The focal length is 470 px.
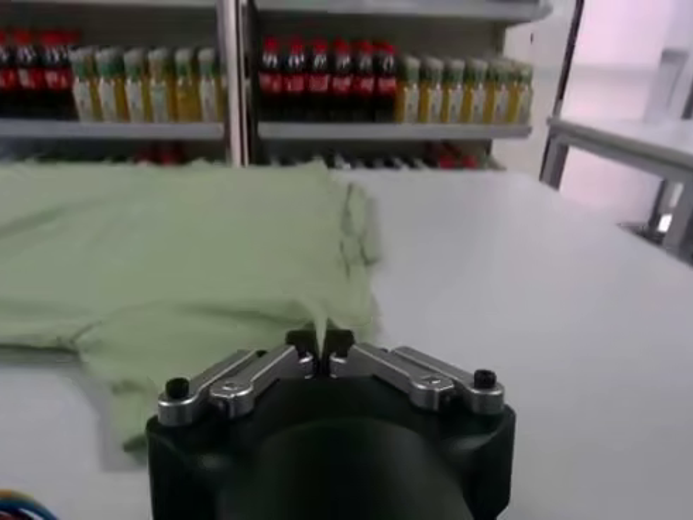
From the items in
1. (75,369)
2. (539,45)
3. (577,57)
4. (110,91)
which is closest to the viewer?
(75,369)

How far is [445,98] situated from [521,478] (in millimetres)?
1422

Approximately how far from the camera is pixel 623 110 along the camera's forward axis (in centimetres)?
224.0

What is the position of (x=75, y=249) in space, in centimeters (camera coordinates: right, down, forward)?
(-24.4, -0.9, 41.2)

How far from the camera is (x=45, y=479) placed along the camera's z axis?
0.665 ft

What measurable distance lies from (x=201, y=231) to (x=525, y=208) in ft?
1.25

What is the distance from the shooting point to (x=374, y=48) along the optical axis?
1.48 m

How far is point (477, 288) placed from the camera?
0.38 metres

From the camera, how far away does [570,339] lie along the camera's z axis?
0.33 metres

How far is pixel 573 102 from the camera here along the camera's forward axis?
2.20 m

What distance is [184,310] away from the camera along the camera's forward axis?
1.026 ft

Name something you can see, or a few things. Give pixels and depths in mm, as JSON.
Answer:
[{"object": "shirt", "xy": [115, 253], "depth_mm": 409}]

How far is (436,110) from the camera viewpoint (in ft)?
4.90

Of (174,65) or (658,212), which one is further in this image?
(658,212)

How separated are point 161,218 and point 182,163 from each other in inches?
44.45

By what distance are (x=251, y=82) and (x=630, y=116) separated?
186.7cm

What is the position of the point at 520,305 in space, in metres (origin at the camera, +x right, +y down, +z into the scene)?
(0.133, 0.035, 0.364)

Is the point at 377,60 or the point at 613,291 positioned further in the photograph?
the point at 377,60
